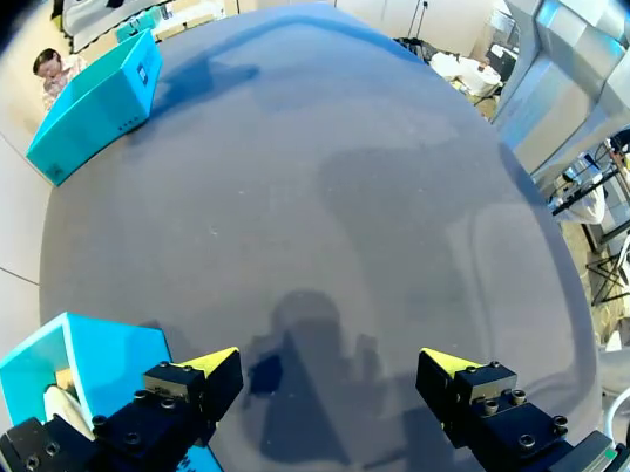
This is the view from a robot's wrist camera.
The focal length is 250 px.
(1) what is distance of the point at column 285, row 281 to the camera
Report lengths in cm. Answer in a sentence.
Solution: The distance between the lens and the point at column 285, row 281 is 25.8 centimeters.
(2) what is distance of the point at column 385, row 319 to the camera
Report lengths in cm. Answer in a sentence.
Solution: The distance between the lens and the point at column 385, row 319 is 24.2 centimeters.
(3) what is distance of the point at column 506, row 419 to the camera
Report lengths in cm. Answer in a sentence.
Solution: The distance between the lens and the point at column 506, row 419 is 3.8 centimeters.
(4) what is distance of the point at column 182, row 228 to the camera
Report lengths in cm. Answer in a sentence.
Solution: The distance between the lens and the point at column 182, row 228 is 28.2 centimeters.
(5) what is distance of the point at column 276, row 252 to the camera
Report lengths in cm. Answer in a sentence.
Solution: The distance between the lens and the point at column 276, row 252 is 27.1 centimeters.
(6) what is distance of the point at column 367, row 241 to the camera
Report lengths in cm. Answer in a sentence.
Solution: The distance between the lens and the point at column 367, row 241 is 27.6 centimeters.
